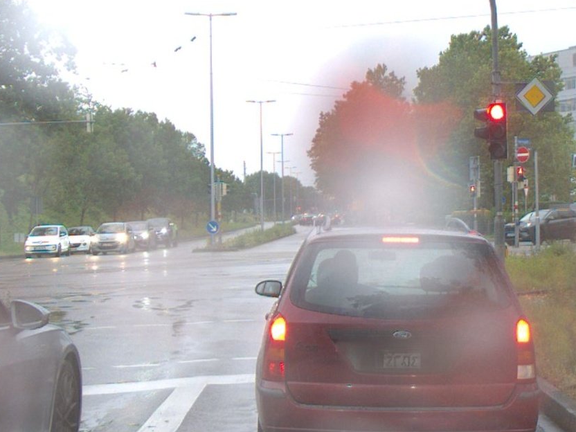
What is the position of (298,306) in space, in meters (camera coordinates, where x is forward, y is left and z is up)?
(6.16, -0.06, -0.47)

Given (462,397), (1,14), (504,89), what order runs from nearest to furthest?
(462,397) → (504,89) → (1,14)

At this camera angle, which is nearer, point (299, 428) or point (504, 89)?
point (299, 428)

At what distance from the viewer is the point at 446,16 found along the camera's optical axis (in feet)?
54.3

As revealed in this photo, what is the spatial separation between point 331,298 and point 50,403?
159 cm

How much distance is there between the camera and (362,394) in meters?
6.06

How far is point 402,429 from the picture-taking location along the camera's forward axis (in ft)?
19.6

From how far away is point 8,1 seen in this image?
207 ft

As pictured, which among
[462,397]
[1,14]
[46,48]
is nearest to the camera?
[462,397]

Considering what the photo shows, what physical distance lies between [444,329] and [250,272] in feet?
3.58

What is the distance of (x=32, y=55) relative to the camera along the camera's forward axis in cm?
6484

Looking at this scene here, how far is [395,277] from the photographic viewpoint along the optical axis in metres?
6.09

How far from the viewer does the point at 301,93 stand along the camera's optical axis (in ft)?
20.3

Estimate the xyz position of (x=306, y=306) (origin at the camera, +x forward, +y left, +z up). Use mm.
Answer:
(6152, -104, -474)

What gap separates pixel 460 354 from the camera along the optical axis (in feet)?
19.8

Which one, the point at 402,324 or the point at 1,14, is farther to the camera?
the point at 1,14

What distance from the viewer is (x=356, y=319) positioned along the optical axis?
19.9ft

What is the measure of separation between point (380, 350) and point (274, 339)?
0.58m

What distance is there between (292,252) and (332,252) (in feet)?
0.73

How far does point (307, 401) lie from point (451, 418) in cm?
79

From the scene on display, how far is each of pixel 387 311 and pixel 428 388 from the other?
45 centimetres

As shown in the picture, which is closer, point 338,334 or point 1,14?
point 338,334

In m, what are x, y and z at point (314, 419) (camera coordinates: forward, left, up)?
(5.99, -0.15, -1.04)
